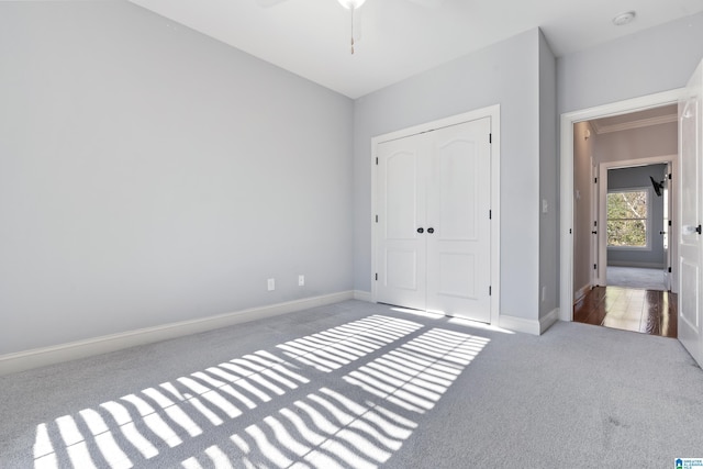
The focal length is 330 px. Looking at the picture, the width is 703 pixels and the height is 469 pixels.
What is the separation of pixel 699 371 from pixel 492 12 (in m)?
2.95

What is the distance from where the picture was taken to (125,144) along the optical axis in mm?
2543

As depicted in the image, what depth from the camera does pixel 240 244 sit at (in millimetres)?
3254

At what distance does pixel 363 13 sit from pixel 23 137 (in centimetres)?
258

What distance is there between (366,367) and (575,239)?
11.7 feet

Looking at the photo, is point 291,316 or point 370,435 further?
point 291,316

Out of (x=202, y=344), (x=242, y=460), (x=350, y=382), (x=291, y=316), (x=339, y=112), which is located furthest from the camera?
(x=339, y=112)

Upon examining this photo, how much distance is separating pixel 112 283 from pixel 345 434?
83.0 inches

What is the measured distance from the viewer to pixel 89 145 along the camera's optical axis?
7.83ft

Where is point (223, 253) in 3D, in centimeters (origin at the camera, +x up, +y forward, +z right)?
(-18, 312, -121)

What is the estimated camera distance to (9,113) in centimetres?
210

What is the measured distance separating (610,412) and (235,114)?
353cm

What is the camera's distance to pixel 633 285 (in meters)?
5.54

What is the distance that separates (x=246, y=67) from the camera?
3.30 m

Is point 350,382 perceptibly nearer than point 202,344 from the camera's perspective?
Yes

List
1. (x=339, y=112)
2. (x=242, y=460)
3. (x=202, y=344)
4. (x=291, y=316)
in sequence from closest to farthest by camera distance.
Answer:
(x=242, y=460), (x=202, y=344), (x=291, y=316), (x=339, y=112)

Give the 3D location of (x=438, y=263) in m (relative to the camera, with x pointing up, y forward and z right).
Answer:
(-0.31, 3.62, 0.96)

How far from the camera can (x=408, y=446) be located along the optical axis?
4.50 feet

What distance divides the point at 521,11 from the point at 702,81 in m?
1.33

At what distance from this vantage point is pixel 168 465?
1270 millimetres

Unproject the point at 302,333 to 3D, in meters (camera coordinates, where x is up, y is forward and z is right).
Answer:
(-0.87, 2.93, -0.43)

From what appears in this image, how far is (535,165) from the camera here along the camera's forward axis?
115 inches

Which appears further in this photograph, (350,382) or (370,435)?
(350,382)
